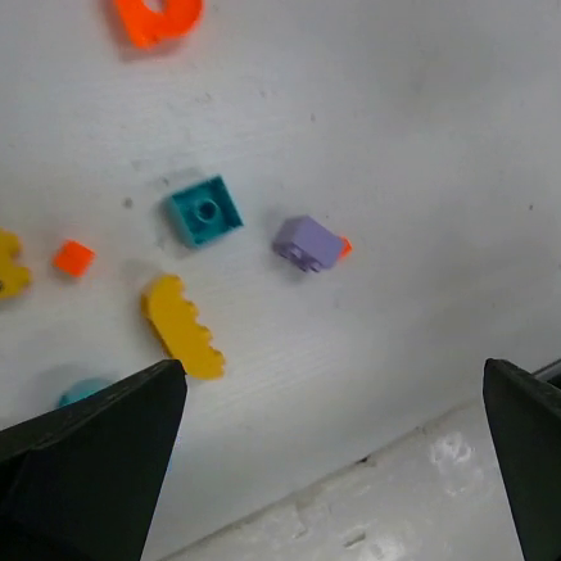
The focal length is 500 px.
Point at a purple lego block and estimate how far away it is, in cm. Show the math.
Location: (311, 247)
Opposite edges: (281, 227), (335, 262)
Apparent span = √((335 − 281)² + (262 − 227)²) = 64 px
Real span ≈ 4.0 cm
Depth = focal length × real span / apparent span = 500 × 4.0 / 64 = 31.2 cm
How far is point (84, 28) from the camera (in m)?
0.259
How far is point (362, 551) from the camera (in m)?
0.368
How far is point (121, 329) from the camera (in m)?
0.279
